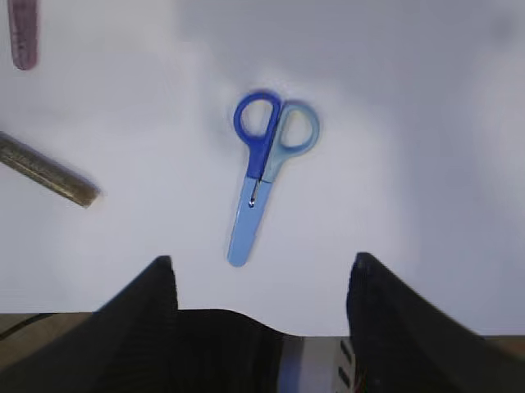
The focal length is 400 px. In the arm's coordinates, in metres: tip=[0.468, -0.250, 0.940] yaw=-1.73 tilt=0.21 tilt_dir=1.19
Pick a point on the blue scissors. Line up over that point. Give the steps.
Blue scissors: pixel (264, 170)
Going straight down, the gripper lands at: (301, 138)
Offset right in the image ≈ -0.022 m
Offset up in the image ≈ -0.021 m
Image right, in the arm's axes = (cos(yaw), sin(yaw)) = (cos(-1.73), sin(-1.73)) = (-0.159, -0.987)
Image up, in the arm's axes = (-sin(yaw), cos(yaw)) = (0.987, -0.159)
Move = offset right × image right + offset up × image up = -0.022 × (-0.159, -0.987) + (-0.021) × (0.987, -0.159) = (-0.017, 0.025) m
Goal = tip + move = (0.468, -0.250) + (-0.017, 0.025) = (0.451, -0.225) m
Distance to move = √((-0.017)² + 0.025²) = 0.030 m
Lined up before the move (within 0.02 m)? 0.030 ≥ 0.02, so no
